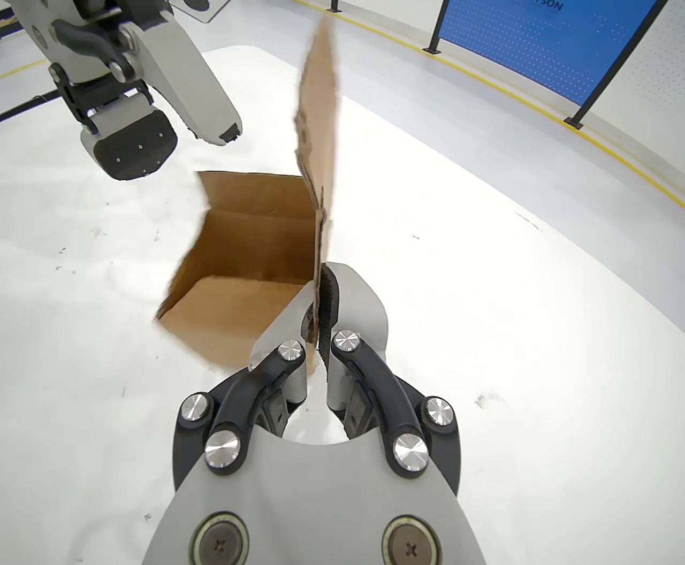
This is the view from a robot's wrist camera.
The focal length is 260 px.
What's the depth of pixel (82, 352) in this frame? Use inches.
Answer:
7.6 inches
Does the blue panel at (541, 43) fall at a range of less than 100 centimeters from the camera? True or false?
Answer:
false
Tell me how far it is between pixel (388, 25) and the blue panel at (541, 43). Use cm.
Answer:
132.1 centimeters
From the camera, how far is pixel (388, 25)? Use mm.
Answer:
2253 millimeters
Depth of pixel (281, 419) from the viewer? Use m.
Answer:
0.081 meters
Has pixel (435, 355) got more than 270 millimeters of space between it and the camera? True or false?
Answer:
false
